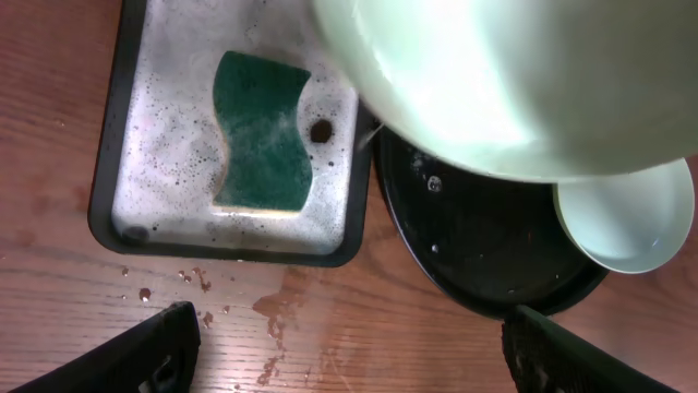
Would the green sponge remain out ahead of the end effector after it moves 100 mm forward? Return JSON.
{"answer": true}

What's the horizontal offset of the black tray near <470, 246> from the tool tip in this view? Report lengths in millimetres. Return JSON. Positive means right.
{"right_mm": 122}

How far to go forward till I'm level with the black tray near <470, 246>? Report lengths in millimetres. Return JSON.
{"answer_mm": 233}

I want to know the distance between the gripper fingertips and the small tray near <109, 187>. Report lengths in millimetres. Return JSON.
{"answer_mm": 231}

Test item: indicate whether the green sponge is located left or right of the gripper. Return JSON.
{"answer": "left"}

